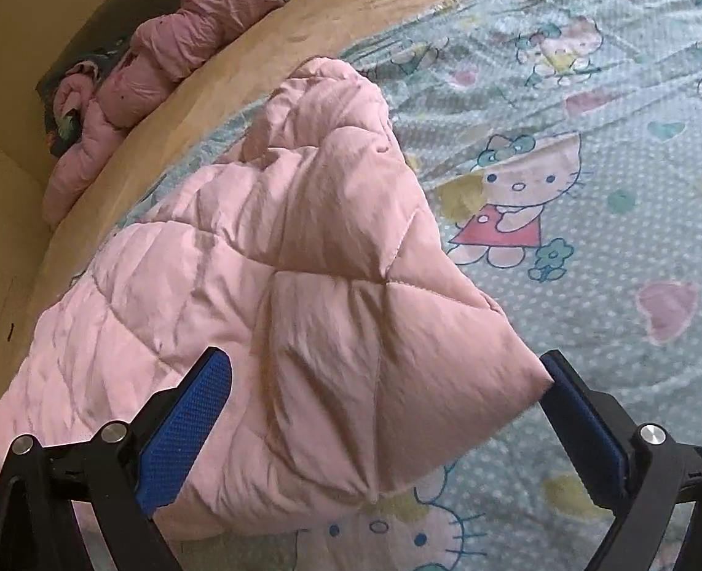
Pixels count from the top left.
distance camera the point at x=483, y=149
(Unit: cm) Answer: Approx. 24.2 centimeters.
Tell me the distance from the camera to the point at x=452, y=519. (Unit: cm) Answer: Approx. 14.8 centimeters.
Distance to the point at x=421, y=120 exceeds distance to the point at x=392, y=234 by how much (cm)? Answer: Approx. 18.1 centimeters.
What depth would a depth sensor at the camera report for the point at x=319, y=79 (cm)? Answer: Approx. 24.1 centimeters.
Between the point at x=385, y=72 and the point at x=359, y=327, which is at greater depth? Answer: The point at x=385, y=72.
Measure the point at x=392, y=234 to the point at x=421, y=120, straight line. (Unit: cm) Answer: Approx. 22.4 centimeters.
